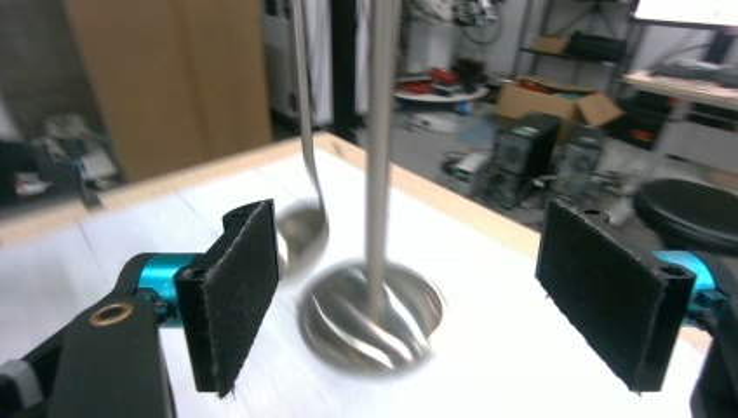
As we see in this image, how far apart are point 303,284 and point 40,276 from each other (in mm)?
285

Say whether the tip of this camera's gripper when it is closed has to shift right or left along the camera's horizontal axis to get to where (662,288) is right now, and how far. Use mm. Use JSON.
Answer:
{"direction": "right", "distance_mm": 41}

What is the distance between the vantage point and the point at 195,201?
54.3 centimetres

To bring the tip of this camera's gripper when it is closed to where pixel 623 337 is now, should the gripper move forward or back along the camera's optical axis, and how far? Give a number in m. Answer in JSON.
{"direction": "back", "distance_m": 0.039}

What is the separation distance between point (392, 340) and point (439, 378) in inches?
1.99

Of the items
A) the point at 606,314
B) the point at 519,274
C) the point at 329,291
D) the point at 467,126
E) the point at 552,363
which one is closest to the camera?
the point at 606,314

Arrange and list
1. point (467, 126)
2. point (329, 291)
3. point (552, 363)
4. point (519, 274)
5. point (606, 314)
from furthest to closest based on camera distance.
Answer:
point (467, 126), point (519, 274), point (329, 291), point (552, 363), point (606, 314)

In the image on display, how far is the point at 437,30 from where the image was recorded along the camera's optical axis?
10.038 ft

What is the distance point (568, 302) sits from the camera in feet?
0.303

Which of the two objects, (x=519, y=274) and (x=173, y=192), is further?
(x=173, y=192)

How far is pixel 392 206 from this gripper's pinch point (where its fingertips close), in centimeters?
43.2

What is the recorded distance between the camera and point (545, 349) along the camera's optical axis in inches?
13.45

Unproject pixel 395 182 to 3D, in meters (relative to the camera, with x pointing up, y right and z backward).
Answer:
(0.044, 0.045, -0.631)

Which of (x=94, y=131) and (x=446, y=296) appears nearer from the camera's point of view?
(x=446, y=296)

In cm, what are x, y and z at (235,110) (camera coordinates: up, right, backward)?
(51.2, -69.8, -197.8)

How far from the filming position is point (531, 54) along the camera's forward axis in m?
3.201

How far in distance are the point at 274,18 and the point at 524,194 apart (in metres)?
1.678

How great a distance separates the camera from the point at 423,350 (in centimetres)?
33.3

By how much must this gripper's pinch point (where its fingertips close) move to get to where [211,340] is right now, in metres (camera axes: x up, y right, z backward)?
(-0.017, -0.037, 0.044)

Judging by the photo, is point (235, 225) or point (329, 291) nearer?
point (235, 225)

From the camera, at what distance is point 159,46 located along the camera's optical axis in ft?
5.378

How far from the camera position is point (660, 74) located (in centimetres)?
137.1

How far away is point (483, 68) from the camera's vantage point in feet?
11.217

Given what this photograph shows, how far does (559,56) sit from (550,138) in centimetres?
148.4

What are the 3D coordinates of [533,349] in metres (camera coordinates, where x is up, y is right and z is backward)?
(-0.128, 0.150, -0.343)

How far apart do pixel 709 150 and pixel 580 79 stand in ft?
5.385

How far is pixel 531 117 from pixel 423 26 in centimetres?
162.0
